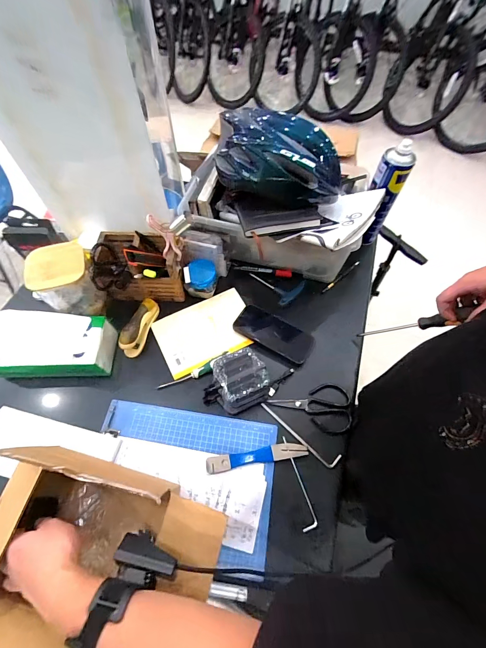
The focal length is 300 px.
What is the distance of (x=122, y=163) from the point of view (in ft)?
1.716

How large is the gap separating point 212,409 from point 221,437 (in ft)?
0.190

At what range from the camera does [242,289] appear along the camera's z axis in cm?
69.8

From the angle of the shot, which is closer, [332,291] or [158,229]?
[158,229]

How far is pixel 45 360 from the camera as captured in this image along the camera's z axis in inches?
21.00

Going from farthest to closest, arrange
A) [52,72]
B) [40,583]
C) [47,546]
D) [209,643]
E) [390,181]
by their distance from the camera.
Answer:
[390,181] > [52,72] > [47,546] > [40,583] > [209,643]

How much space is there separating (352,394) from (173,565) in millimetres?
400

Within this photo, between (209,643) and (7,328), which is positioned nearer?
(209,643)

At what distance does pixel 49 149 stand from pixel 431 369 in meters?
0.696

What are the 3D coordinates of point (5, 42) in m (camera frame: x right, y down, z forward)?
(-0.299, -0.355, 0.376)

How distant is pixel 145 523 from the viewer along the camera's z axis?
46.3cm

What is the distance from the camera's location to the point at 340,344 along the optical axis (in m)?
0.630

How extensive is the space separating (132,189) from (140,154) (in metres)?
0.084

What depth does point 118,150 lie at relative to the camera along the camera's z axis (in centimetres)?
50.1

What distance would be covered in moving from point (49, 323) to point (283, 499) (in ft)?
1.731

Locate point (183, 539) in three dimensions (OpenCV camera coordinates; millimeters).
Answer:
(-77, 277, 383)

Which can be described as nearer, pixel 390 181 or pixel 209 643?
pixel 209 643

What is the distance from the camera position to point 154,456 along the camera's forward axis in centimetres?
51.8

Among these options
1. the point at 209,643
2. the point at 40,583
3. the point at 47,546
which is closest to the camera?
the point at 209,643

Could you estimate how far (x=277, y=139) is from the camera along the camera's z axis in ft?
1.758

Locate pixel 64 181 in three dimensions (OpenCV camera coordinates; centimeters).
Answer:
(-32.4, -25.9, 54.2)

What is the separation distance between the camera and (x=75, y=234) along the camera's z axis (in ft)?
2.125

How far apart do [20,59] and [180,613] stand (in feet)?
2.162
